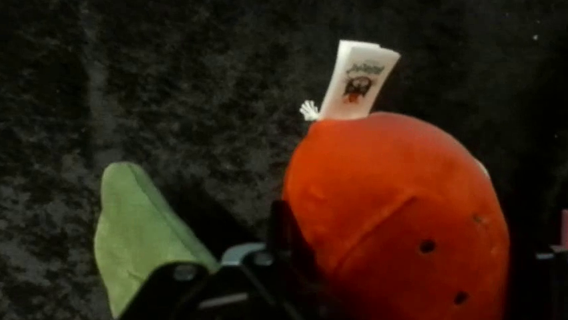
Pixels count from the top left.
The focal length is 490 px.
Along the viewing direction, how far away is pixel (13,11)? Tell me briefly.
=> Roughly 226 mm.
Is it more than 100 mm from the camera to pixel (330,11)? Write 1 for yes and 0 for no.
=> 1
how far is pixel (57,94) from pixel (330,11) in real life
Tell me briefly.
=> Around 128 mm.
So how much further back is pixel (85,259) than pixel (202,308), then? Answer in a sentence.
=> Pixel (85,259) is farther by 117 mm.
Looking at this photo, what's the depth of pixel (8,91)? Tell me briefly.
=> About 230 mm from the camera.
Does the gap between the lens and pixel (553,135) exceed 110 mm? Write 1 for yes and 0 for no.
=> 1
